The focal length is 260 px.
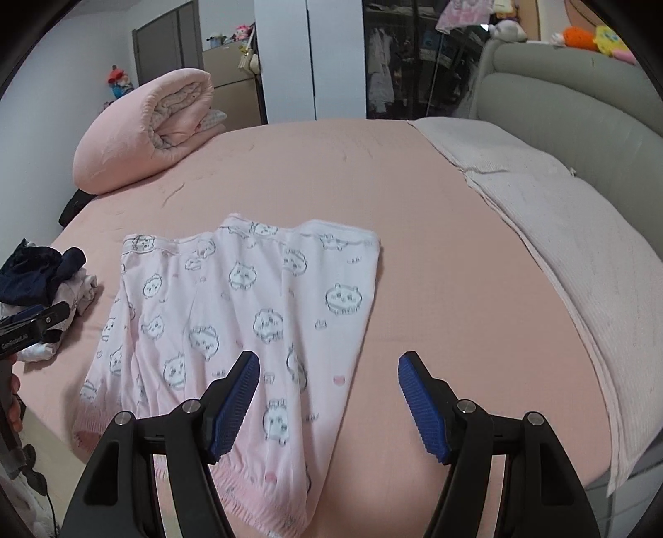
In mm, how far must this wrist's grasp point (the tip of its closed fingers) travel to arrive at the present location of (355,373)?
110

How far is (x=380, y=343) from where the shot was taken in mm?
249

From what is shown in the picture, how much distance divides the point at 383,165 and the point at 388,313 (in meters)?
0.464

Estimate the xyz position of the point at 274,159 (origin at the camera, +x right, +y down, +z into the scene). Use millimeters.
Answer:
(-163, -376, 663)

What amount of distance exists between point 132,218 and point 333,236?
0.571 metres

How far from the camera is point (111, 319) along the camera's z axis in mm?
255

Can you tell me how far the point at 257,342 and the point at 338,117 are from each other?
1933 millimetres

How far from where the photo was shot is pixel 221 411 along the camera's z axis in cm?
7.1

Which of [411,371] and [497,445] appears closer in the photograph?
[497,445]

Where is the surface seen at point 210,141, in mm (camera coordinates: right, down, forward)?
(-574, -704, 975)

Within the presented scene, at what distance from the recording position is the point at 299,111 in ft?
5.228

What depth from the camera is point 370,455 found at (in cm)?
17.5

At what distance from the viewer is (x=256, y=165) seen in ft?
2.097

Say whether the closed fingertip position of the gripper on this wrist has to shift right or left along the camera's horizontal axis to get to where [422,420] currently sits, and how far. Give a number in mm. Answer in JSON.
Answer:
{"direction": "right", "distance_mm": 32}

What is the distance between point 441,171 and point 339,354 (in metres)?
0.558

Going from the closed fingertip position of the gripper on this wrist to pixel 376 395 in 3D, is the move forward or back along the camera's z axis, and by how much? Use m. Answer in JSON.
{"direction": "forward", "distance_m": 0.083}

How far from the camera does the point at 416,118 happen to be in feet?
5.250

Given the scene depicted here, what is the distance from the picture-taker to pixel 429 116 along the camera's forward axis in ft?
5.144

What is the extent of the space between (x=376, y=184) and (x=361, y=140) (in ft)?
1.231

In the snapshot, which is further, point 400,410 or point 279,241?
point 279,241

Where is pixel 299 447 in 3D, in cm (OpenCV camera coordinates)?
(-2.6, 12.8, 18.0)

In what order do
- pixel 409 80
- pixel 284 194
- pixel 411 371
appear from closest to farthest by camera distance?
pixel 411 371 < pixel 284 194 < pixel 409 80

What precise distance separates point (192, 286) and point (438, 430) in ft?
1.073

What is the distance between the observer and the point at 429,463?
16.3 centimetres

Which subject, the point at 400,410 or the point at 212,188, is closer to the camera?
the point at 400,410

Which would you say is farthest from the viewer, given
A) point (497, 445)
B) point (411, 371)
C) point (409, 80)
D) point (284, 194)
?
point (409, 80)

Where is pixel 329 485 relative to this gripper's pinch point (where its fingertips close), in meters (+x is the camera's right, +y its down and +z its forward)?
(-0.003, 0.116, 0.030)
